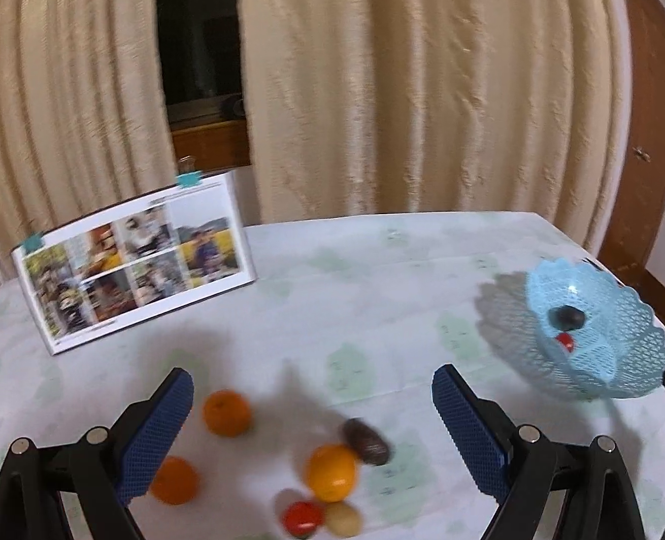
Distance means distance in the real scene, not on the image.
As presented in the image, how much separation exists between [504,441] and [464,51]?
2.468ft

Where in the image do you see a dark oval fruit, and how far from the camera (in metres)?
(365,442), 0.185 metres

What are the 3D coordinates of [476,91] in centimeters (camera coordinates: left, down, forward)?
(-32.6, -39.7, 55.9)

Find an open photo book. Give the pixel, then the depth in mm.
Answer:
[138,262], 311 mm

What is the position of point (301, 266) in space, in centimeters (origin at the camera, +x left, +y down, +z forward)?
(4.1, -0.4, 41.7)

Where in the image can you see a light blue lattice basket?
(631,353)

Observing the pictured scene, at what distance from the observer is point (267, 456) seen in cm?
20.3

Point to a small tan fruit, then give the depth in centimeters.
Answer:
(344, 519), 14.8 centimeters

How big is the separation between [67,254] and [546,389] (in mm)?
531

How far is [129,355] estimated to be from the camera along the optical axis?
0.280m

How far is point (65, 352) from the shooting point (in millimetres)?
272

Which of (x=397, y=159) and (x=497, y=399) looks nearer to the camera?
(x=497, y=399)

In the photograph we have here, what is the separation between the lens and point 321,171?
659mm

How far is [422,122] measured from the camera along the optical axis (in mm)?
581

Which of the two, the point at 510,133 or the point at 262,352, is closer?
the point at 262,352

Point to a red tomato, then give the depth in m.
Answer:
[302,519], 0.146 m

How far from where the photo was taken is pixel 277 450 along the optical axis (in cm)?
20.8

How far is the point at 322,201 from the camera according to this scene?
27.48 inches

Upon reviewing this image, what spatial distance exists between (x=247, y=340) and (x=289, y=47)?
0.569 metres

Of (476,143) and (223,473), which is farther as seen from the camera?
(476,143)

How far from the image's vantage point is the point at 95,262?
282 mm

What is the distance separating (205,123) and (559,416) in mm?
809
